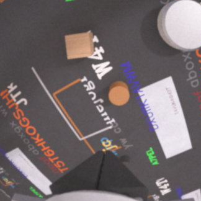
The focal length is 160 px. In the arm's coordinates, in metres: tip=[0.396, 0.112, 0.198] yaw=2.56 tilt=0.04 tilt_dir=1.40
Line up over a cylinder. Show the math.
Cylinder: pixel (118, 93)
Spot straight below the gripper: (111, 79)
Gap right in the image ≈ 0.012 m
Gap up in the image ≈ -0.014 m
Image right, in the arm's axes = (cos(yaw), sin(yaw)) = (cos(2.56), sin(2.56)) = (-0.836, 0.549)
Image up, in the arm's axes = (-sin(yaw), cos(yaw)) = (-0.549, -0.836)
Move = gap right × image right + gap up × image up = 0.012 × (-0.836, 0.549) + (-0.014) × (-0.549, -0.836) = (-0.002, 0.018) m
Target = tip + move = (0.396, 0.112) + (-0.002, 0.018) = (0.394, 0.130) m
Distance to move = √((-0.002)² + 0.018²) = 0.018 m
Lined up before moving (within 0.02 m)? 0.018 < 0.02, so yes
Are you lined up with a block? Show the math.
Block: pixel (79, 45)
Spot straight below the gripper: (111, 79)
Gap right in the image ≈ -0.045 m
Gap up in the image ≈ 0.064 m
Image right, in the arm's axes = (cos(yaw), sin(yaw)) = (cos(2.56), sin(2.56)) = (-0.836, 0.549)
Image up, in the arm's axes = (-sin(yaw), cos(yaw)) = (-0.549, -0.836)
Move = gap right × image right + gap up × image up = -0.045 × (-0.836, 0.549) + 0.064 × (-0.549, -0.836) = (0.002, -0.078) m
Target = tip + move = (0.396, 0.112) + (0.002, -0.078) = (0.398, 0.034) m
Distance to move = √(0.002² + (-0.078)²) = 0.078 m
Lined up (within 0.02 m)? 0.078 ≥ 0.02, so no
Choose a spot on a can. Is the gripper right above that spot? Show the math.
Can: pixel (185, 24)
Spot straight below the gripper: (111, 79)
Gap right in the image ≈ 0.109 m
Gap up in the image ≈ 0.100 m
Image right, in the arm's axes = (cos(yaw), sin(yaw)) = (cos(2.56), sin(2.56)) = (-0.836, 0.549)
Image up, in the arm's axes = (-sin(yaw), cos(yaw)) = (-0.549, -0.836)
Move = gap right × image right + gap up × image up = 0.109 × (-0.836, 0.549) + 0.100 × (-0.549, -0.836) = (-0.146, -0.024) m
Target = tip + move = (0.396, 0.112) + (-0.146, -0.024) = (0.250, 0.088) m
Distance to move = √((-0.146)² + (-0.024)²) = 0.148 m
Lined up (within 0.02 m)? 0.148 ≥ 0.02, so no
